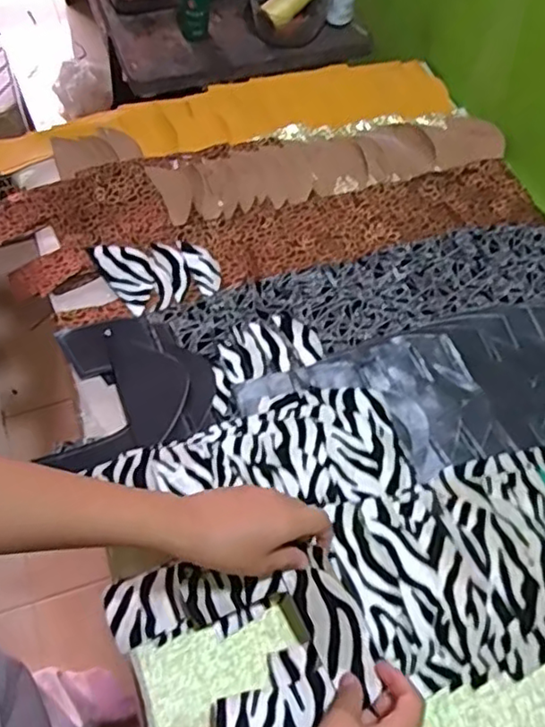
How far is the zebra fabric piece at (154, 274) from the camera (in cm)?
70.0
